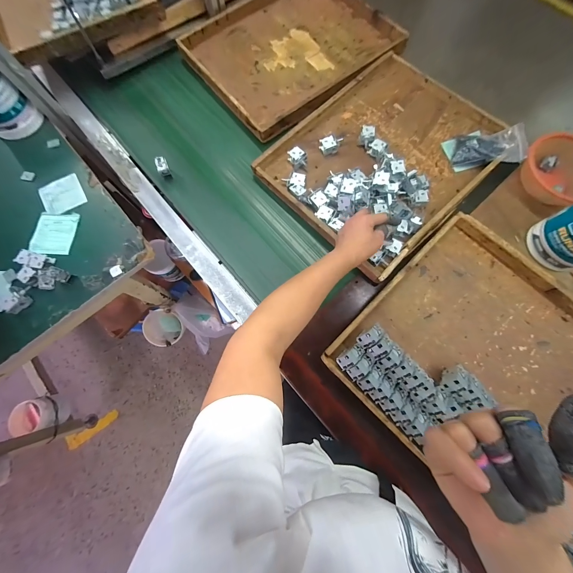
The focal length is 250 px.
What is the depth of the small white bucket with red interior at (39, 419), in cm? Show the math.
Edges: (7, 426), (70, 406)
Physical size ≈ 25.3 cm
Size in the image = √((70 − 7)² + (426 − 406)²) = 66 px
Depth = focal length × physical size ÷ size in the image = 250 × 25.3 ÷ 66 = 95.8 cm
